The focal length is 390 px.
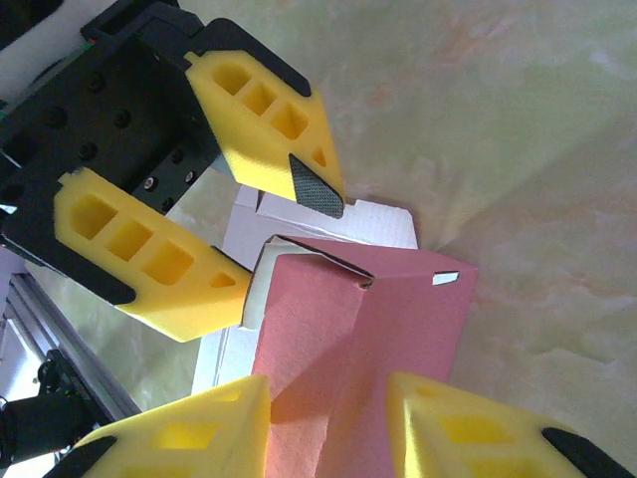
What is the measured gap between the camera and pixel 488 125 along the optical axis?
19.1 centimetres

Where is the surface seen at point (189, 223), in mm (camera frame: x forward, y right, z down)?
(335, -114, -14)

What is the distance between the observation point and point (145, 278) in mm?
99

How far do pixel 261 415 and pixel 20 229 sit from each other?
75mm

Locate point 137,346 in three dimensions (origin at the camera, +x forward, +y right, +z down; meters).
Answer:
(0.375, -0.179, 0.104)

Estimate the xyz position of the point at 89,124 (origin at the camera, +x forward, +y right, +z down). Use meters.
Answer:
(0.120, -0.073, -0.036)

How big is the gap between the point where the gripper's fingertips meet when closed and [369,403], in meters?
0.01

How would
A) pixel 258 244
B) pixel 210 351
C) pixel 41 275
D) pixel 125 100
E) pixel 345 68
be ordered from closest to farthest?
pixel 125 100, pixel 345 68, pixel 258 244, pixel 210 351, pixel 41 275

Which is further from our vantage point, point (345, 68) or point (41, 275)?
point (41, 275)

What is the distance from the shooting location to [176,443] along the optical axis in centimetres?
7.2

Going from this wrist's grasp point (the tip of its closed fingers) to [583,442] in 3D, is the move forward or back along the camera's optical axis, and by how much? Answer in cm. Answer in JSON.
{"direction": "back", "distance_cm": 3.3}

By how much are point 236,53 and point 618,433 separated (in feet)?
0.66

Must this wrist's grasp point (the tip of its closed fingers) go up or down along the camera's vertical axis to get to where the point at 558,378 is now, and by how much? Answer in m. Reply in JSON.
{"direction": "down", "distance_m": 0.024}

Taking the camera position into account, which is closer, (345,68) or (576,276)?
(576,276)

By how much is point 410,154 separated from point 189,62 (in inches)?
5.20

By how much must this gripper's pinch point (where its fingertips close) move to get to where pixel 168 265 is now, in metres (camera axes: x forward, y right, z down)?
(0.013, -0.043, -0.029)

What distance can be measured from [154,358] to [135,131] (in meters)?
0.28

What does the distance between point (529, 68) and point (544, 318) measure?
4.57 inches

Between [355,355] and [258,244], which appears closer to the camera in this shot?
[355,355]

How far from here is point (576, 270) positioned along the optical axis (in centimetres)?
16.5

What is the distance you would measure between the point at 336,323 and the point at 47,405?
0.46 m

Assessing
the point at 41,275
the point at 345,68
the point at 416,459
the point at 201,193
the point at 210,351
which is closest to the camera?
the point at 416,459

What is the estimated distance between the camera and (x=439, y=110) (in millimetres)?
206

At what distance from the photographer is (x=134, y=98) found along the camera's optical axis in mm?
129

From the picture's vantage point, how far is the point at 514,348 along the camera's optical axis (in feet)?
0.58

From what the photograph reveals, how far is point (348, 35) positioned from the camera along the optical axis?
0.25 meters

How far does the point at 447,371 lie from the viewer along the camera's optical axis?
0.606 feet
